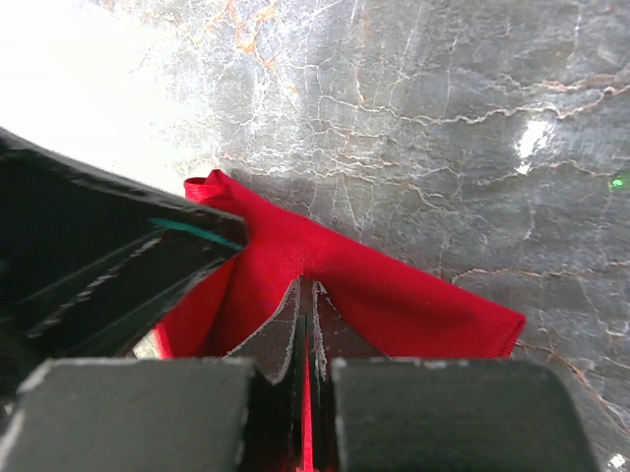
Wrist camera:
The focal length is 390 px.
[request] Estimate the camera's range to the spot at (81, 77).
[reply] 37.2 cm.
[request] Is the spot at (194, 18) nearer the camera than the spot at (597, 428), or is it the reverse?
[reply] The spot at (597, 428).
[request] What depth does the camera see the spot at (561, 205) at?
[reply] 8.8 cm.
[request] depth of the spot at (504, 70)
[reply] 9.2 cm.
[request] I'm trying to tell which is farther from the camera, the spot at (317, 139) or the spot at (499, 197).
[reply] The spot at (317, 139).
